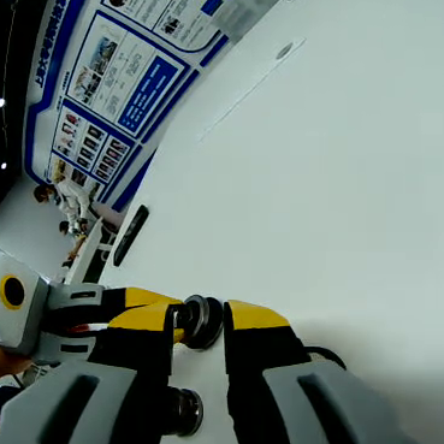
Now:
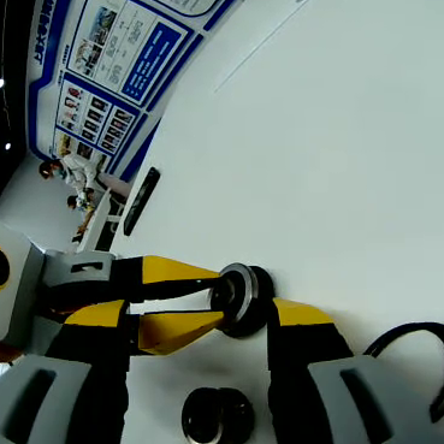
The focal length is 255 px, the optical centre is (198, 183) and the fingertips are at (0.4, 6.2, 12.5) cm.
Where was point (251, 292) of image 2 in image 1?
[203, 317]
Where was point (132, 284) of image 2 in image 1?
[121, 306]
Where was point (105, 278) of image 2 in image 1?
[97, 303]
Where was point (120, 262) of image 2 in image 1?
[109, 292]
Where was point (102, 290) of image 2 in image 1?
[95, 312]
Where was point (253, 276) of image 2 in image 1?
[206, 305]
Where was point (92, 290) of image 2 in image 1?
[87, 312]
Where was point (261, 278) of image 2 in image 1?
[213, 307]
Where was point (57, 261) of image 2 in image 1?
[58, 290]
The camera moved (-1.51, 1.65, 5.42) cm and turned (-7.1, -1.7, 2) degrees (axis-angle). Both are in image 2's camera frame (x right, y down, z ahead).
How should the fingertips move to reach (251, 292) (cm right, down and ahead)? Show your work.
Match in image 1: (203, 317)
Lens distortion: too large to triangulate
Estimated depth ≈ 12.3 cm
Right of the camera ≈ 2.8 cm
Down from the camera ≈ 5.7 cm
From the fingertips = (right, down, depth) − fingertips = (2.8, 5.7, 12.3) − (0.4, 6.2, 12.5) = (2.4, -0.5, -0.2) cm
Would closing now pinch that exact spot? maybe
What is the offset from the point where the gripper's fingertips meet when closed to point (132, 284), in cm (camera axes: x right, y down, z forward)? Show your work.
Match in image 1: (121, 306)
Lens distortion: too large to triangulate
Estimated depth ≈ 14.4 cm
Right of the camera ≈ -4.0 cm
Down from the camera ≈ 6.2 cm
From the fingertips = (right, down, depth) − fingertips = (-4.0, 6.2, 14.4) − (0.4, 6.2, 12.5) = (-4.4, 0.0, 1.9) cm
Would closing now pinch that exact spot? no
